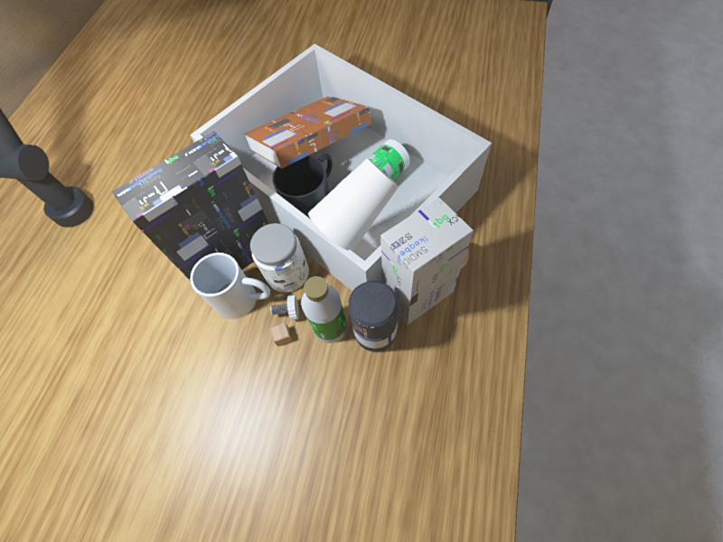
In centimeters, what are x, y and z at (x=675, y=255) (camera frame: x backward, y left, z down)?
(-162.7, -121.2, -6.1)

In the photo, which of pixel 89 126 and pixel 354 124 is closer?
pixel 354 124

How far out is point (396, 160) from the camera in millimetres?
746

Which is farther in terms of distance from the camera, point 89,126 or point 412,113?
point 89,126

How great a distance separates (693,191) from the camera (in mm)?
1752

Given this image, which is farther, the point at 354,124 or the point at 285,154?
the point at 354,124

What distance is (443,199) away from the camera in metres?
0.650

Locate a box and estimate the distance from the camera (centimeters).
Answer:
(196,205), 55.7 centimeters

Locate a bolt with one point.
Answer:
(287, 308)

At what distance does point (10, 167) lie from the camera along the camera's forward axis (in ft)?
2.152

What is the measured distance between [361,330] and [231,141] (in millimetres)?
452

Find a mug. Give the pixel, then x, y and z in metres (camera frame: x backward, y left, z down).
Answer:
[304, 182], at (-0.790, 0.108, -0.165)

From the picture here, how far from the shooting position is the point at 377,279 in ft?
2.094

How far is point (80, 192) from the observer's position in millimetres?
783

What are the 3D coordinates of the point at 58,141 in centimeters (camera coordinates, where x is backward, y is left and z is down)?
(-89.6, 64.5, -27.6)

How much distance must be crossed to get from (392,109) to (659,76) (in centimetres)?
202.6

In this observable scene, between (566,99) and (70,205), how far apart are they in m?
2.097

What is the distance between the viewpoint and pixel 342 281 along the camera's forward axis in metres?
0.695

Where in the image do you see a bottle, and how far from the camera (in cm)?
[323, 310], 55.6 cm

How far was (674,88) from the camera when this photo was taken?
79.70 inches

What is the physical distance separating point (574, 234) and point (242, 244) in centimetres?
146.3
